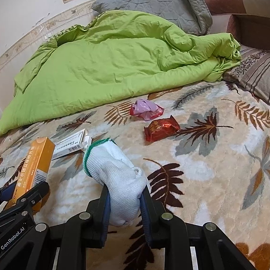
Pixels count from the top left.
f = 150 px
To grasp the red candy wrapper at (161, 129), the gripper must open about 3.9 cm.
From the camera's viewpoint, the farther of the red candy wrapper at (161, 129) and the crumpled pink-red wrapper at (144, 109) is the crumpled pink-red wrapper.
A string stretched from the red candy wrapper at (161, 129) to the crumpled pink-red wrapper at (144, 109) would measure 6.9 cm.
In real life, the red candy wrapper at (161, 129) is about 7.1 cm long.
